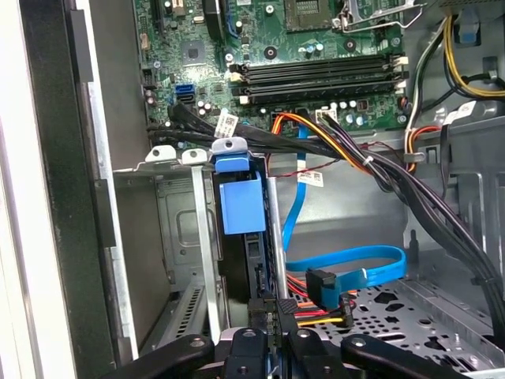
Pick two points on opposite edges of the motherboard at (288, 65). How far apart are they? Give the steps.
True size ~ 24.3 cm
Edges: (140, 65), (405, 65)
Size in pixels = 405 - 140 = 265 px
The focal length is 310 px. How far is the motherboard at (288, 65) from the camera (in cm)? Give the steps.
Distance from the camera = focal length * true size / size in pixels = 310 * 24.3 / 265 = 28.4 cm
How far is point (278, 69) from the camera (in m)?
0.289
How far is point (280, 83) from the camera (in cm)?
29.1
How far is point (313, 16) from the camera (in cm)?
29.2
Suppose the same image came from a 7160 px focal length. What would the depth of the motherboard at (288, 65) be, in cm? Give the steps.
Distance from the camera = focal length * true size / size in pixels = 7160 * 24.3 / 265 = 656.6 cm
